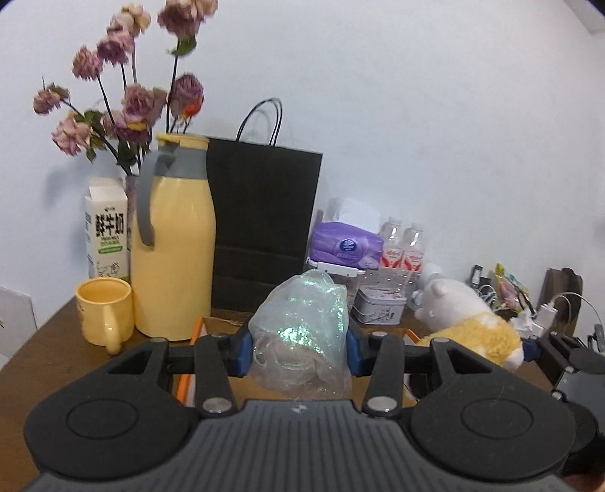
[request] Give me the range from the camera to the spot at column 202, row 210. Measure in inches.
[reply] About 15.5 in from the camera.
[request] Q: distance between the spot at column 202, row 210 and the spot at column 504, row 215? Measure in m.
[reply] It comes to 0.873 m.
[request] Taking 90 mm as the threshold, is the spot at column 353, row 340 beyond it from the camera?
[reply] Yes
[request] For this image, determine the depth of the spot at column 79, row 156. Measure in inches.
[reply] It's 20.2 in away.
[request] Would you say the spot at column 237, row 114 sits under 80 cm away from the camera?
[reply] Yes
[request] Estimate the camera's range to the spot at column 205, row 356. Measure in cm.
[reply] It's roughly 8.6 cm from the lens.
